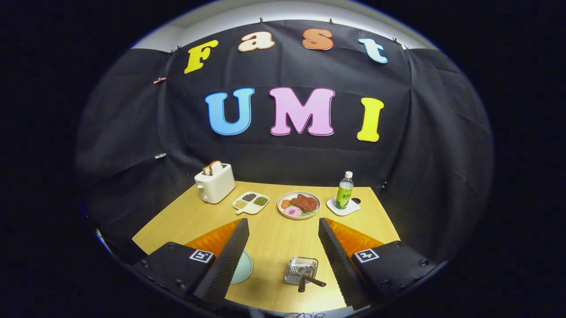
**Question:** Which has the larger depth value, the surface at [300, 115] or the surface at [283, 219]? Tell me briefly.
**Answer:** The surface at [300, 115], I'd say.

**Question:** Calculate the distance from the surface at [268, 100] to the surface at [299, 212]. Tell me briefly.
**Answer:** ~0.694 meters

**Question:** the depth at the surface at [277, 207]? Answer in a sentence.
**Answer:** The camera is 0.677 meters from the surface at [277, 207].

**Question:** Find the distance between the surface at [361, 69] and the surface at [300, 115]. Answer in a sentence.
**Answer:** The distance is about 0.517 meters.

